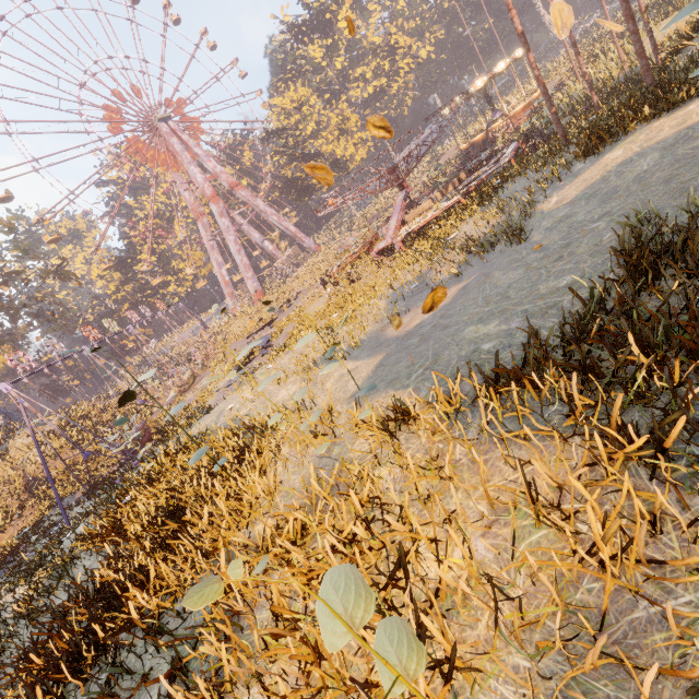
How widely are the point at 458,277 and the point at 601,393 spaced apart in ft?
20.7

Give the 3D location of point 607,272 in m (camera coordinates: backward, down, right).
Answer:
(-4.12, -0.91, 3.04)

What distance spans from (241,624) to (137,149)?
6050 centimetres

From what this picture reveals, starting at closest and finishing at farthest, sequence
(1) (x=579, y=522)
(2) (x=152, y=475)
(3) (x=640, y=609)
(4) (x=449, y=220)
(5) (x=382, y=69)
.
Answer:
(3) (x=640, y=609) < (1) (x=579, y=522) < (2) (x=152, y=475) < (4) (x=449, y=220) < (5) (x=382, y=69)

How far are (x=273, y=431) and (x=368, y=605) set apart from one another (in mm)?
5630

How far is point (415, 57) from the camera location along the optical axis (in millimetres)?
51625

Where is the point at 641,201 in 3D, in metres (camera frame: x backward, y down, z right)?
(-5.11, -2.16, 4.27)

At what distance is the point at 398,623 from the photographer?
1.36 m

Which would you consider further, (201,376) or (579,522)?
(201,376)

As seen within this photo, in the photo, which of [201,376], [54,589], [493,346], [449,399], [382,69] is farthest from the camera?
[382,69]

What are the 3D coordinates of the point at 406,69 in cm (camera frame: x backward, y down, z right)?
(-5384, -4316, 883)

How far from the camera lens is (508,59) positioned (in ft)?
94.2

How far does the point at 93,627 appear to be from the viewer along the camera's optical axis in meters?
4.24

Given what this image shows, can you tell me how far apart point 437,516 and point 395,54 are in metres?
68.4

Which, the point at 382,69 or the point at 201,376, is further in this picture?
the point at 382,69

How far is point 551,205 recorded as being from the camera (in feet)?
25.5

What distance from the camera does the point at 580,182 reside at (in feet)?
24.8

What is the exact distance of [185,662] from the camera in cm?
314

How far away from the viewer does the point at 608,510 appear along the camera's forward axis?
209cm

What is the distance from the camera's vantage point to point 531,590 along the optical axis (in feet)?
6.57

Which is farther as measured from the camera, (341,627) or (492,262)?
(492,262)

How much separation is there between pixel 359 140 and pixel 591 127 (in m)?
45.1

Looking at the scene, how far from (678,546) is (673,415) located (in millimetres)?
676
